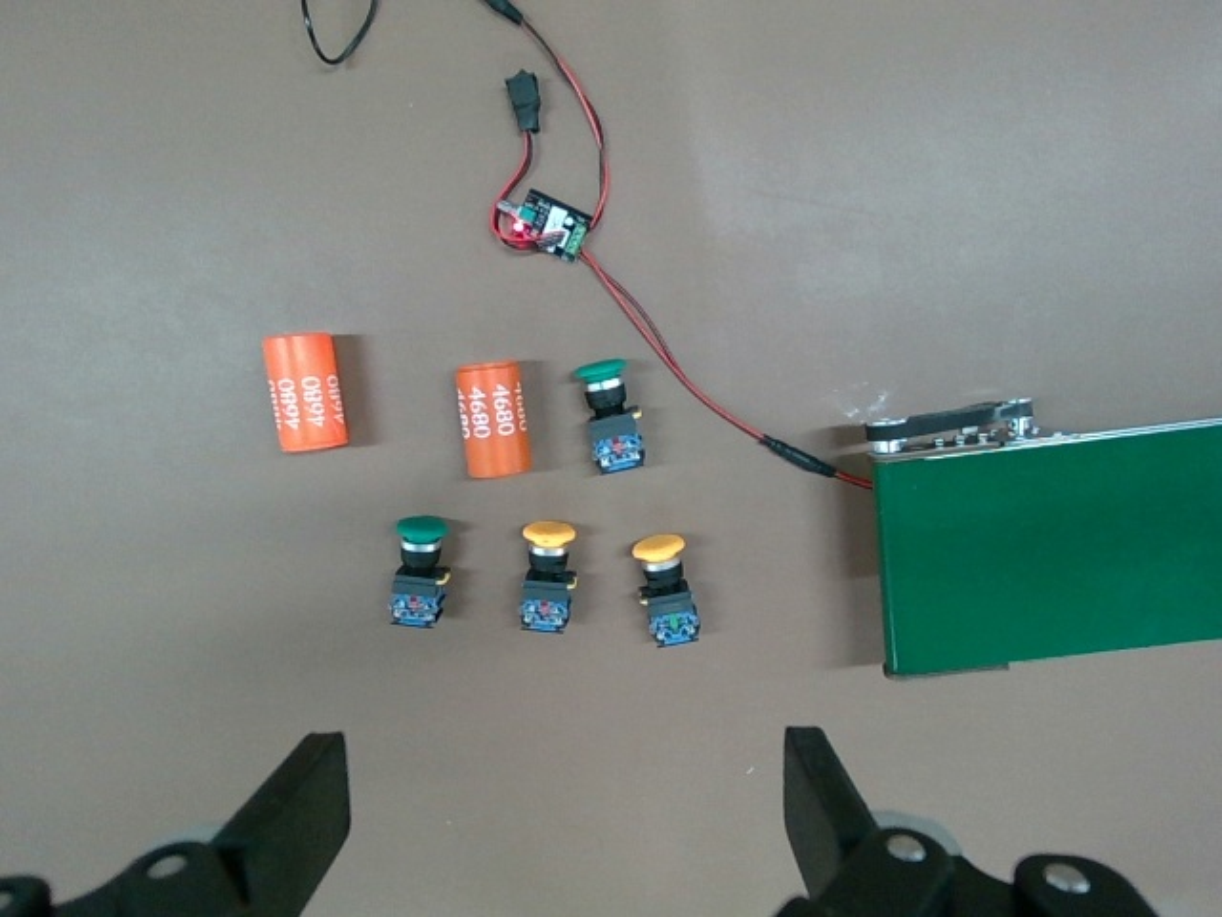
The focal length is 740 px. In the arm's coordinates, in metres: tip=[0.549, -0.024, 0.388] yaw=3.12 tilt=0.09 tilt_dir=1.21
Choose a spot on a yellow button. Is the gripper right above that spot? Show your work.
Yellow button: at (665, 585)
Spot straight below the gripper: (618, 465)
Error right in the picture: about 0.033 m
Error up in the picture: about -0.089 m
Picture right, in the arm's axes = (cos(yaw), sin(yaw)) = (cos(3.12), sin(3.12)) = (-1.000, 0.022)
Picture up, in the arm's axes = (-sin(yaw), cos(yaw)) = (-0.022, -1.000)
Move = error right * picture right + error up * picture up = 0.033 * (-1.000, 0.022) + (-0.089) * (-0.022, -1.000) = (-0.031, 0.090) m
Goal = tip + move = (0.549, -0.024) + (-0.031, 0.090) = (0.518, 0.066) m
Distance to move = sqrt((-0.031)^2 + 0.090^2) = 0.095 m
Lined up (within 0.02 m)? 0.095 >= 0.02, so no
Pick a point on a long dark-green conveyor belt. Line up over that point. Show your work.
Long dark-green conveyor belt: at (1051, 554)
Spot straight below the gripper: (618, 465)
Error right in the picture: about 0.287 m
Error up in the picture: about -0.055 m
Picture right, in the arm's axes = (cos(yaw), sin(yaw)) = (cos(3.12), sin(3.12)) = (-1.000, 0.022)
Picture up, in the arm's axes = (-sin(yaw), cos(yaw)) = (-0.022, -1.000)
Move = error right * picture right + error up * picture up = 0.287 * (-1.000, 0.022) + (-0.055) * (-0.022, -1.000) = (-0.286, 0.061) m
Goal = tip + move = (0.549, -0.024) + (-0.286, 0.061) = (0.263, 0.037) m
Distance to move = sqrt((-0.286)^2 + 0.061^2) = 0.292 m
Lined up to begin with (within 0.02 m)? 0.292 >= 0.02, so no
